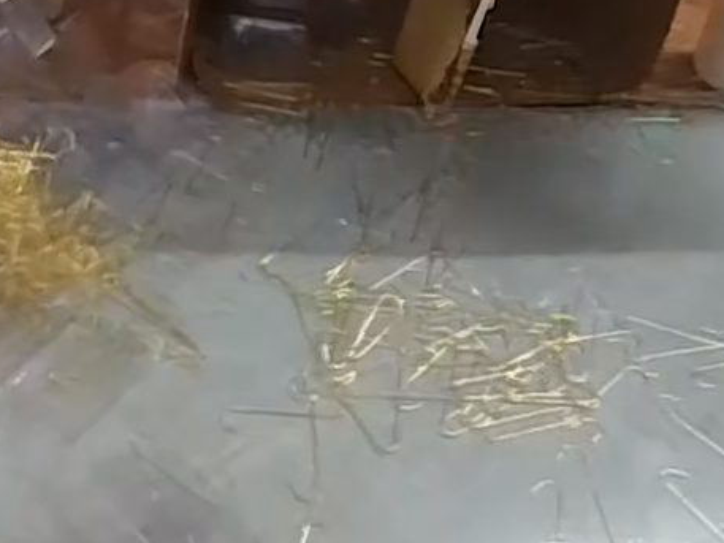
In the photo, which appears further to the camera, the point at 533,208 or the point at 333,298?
the point at 533,208

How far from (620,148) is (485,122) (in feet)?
0.327

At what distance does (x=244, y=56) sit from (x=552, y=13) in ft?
1.048

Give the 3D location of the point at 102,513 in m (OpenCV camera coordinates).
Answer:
(-0.115, 0.107, 0.441)

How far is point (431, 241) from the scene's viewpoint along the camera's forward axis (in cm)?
61.6

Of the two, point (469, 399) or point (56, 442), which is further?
point (469, 399)

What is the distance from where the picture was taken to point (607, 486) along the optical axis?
49.7 cm

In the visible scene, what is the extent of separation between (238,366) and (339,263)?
0.330ft

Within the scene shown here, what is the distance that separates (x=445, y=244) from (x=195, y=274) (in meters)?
0.157

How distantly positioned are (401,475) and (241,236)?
0.611 ft

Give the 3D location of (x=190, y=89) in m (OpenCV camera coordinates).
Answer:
(-0.120, -0.127, 0.677)

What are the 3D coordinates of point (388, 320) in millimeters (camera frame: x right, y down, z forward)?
(14, 27, 555)

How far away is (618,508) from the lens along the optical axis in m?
0.488

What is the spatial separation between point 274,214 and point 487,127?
0.197m

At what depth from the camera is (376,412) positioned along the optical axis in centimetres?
50.7

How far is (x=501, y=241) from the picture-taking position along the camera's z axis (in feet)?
2.045

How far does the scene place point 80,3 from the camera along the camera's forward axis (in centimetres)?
84.5

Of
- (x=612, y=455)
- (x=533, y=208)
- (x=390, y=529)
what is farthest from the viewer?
(x=533, y=208)

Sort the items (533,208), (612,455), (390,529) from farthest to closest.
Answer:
(533,208) > (612,455) > (390,529)

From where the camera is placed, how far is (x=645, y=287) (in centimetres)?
60.2

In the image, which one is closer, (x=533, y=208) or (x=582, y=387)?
(x=582, y=387)

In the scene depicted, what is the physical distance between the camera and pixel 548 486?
48.7cm

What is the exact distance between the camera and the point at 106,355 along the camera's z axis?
0.510m
